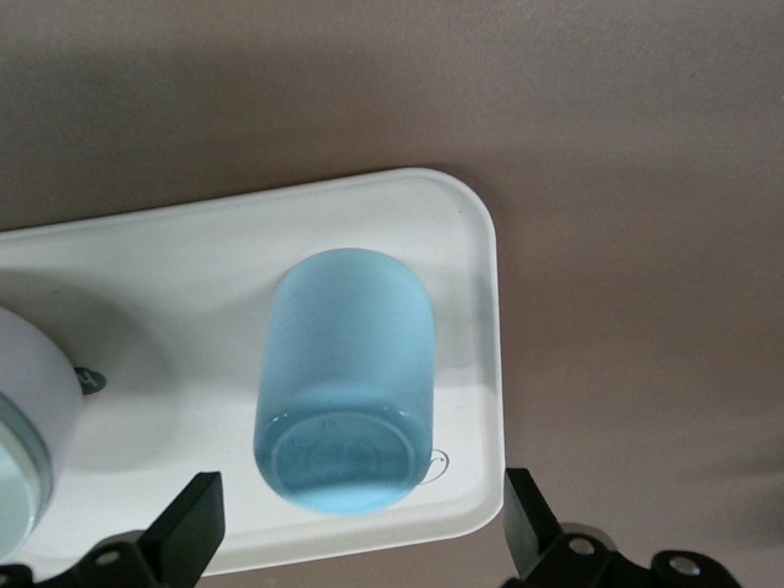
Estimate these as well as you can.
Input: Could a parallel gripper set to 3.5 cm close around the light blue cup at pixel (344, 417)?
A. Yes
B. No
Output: B
